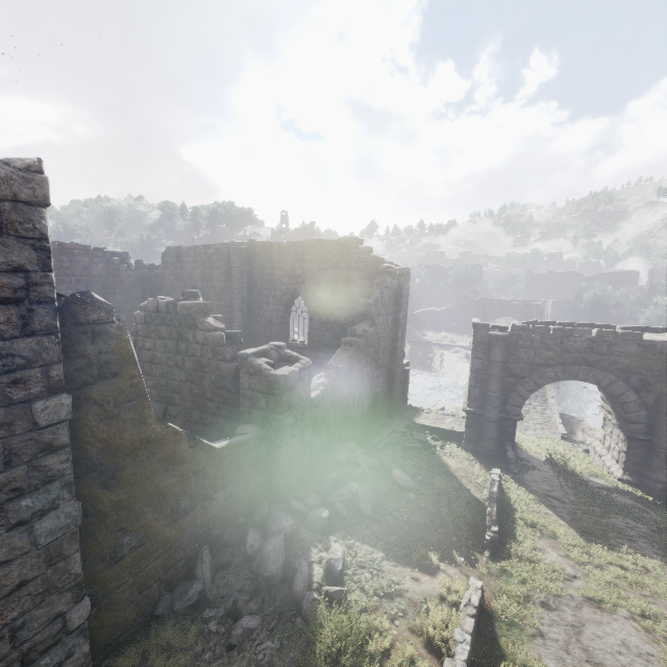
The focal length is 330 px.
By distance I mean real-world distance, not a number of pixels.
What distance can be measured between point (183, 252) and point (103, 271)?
553 cm

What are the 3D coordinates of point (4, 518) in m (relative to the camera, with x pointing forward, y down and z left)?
(3.67, 2.04, 3.62)

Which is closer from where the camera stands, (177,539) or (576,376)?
(177,539)

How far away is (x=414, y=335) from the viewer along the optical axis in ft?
159

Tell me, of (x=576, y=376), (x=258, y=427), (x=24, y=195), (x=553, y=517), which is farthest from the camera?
(x=576, y=376)

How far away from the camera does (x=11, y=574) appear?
3.77 metres

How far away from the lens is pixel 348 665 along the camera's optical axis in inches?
205

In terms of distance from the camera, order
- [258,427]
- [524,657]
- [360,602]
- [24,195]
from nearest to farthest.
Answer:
[24,195] → [524,657] → [360,602] → [258,427]

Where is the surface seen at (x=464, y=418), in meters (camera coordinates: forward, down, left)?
(16.33, 4.16, -6.40)

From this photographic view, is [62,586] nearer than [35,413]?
No

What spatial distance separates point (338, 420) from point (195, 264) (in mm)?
16334

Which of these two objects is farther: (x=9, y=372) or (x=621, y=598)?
(x=621, y=598)

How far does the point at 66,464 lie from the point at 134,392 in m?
1.24

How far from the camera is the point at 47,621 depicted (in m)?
4.12

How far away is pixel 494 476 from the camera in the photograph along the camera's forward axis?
9.78m

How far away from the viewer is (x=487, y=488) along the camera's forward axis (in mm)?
11258

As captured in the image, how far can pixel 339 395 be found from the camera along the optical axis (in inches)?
463

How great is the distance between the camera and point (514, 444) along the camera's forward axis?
14.0m

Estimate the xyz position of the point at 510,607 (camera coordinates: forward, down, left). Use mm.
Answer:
(6141, 5037, -3253)

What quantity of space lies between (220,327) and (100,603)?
241 inches

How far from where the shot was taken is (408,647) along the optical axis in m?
5.41

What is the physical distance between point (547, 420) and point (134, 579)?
78.3ft

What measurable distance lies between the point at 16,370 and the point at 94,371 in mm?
1003
